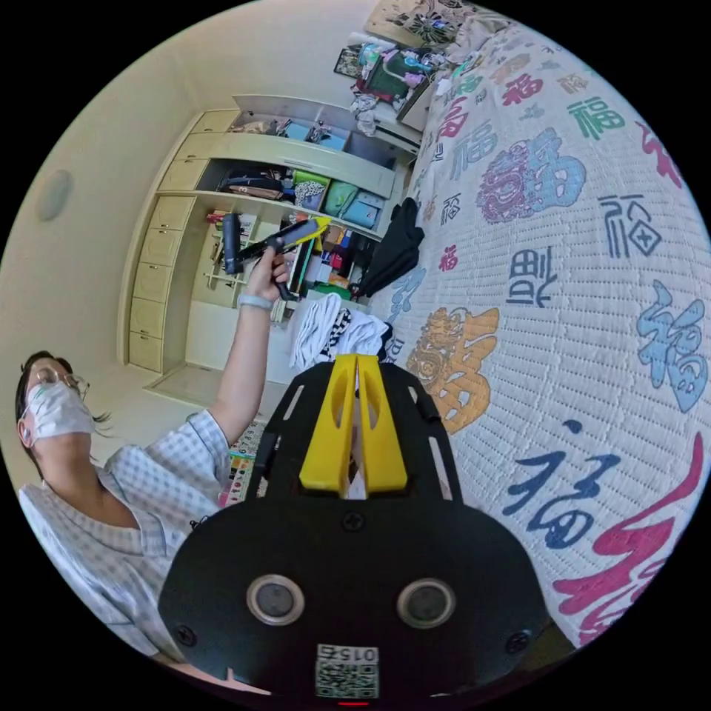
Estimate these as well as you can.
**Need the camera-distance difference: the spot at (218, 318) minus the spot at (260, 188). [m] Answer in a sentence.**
That's about 0.91 metres.

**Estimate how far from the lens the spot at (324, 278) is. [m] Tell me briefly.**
Somewhere near 2.61 metres.

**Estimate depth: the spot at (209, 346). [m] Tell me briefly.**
Estimated at 2.78 metres.

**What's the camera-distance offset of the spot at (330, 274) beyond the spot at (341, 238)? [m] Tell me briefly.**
About 0.44 metres.

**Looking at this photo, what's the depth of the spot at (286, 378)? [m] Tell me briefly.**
Somewhere near 3.04 metres.

